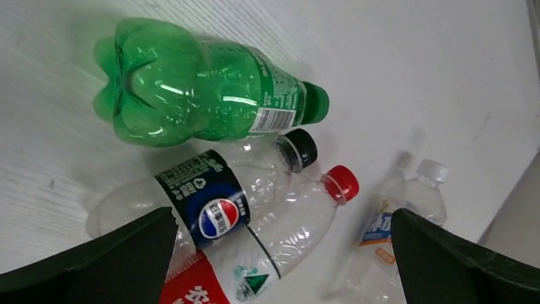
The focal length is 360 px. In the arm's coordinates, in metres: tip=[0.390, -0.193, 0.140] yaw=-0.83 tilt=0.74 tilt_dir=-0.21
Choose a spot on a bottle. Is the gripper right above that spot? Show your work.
Bottle: at (180, 86)
Where the gripper would land: (174, 129)
Gap right in the image: about -0.013 m
Gap up in the image: about 0.042 m
Image right, in the arm's axes = (cos(yaw), sin(yaw)) = (cos(-0.83), sin(-0.83)) = (0.675, -0.738)
Image up, in the arm's axes = (-sin(yaw), cos(yaw)) = (0.738, 0.675)
Move = gap right * image right + gap up * image up = -0.013 * (0.675, -0.738) + 0.042 * (0.738, 0.675) = (0.022, 0.038) m
Target = tip + move = (0.390, -0.193) + (0.022, 0.038) = (0.412, -0.155) m
Distance to move = sqrt(0.022^2 + 0.038^2) = 0.044 m
Lined up (within 0.02 m)? 0.044 >= 0.02, so no
